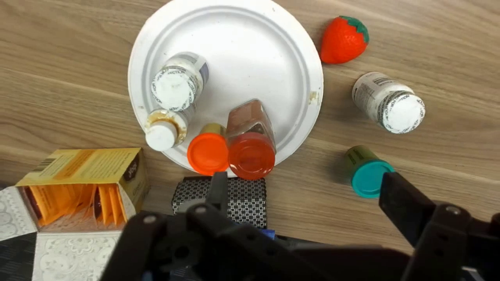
* **the strawberry near column 343, row 42 width, estimated (meters):** 0.045
* **camera range to the orange-lidded tub near column 208, row 154 (meters):** 0.319
* **depth to the teal-lidded tub near column 369, row 177 (meters):** 0.338
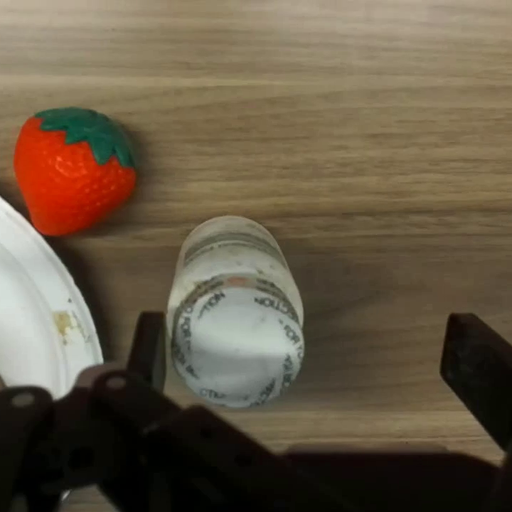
* **the toy strawberry near column 74, row 170 width, estimated (meters):** 0.044
* **camera range to the sealed white pill bottle near column 237, row 312 (meters):** 0.151
* **depth to the toy strawberry near column 74, row 170 (meters):** 0.180
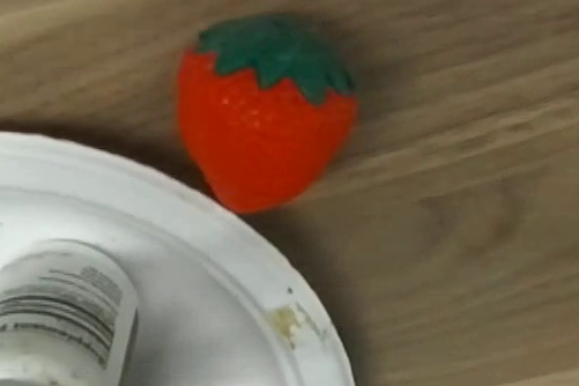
* **camera range to the toy strawberry near column 264, row 119 (meters):** 0.199
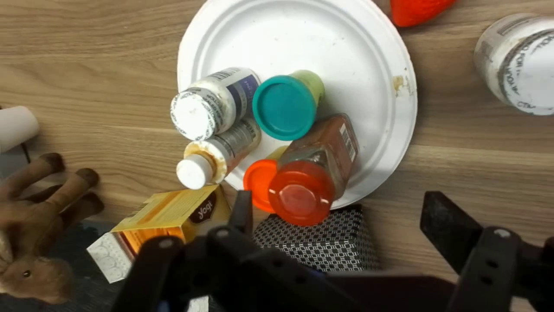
* **camera range to the white plate near column 350, row 52 (meters):** 0.256
